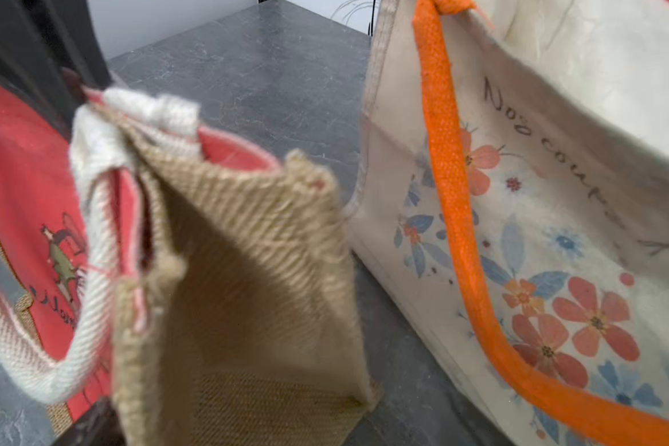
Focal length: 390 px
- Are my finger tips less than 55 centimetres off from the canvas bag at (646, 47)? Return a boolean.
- true
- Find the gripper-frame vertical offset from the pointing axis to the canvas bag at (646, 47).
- up by 6.0 centimetres
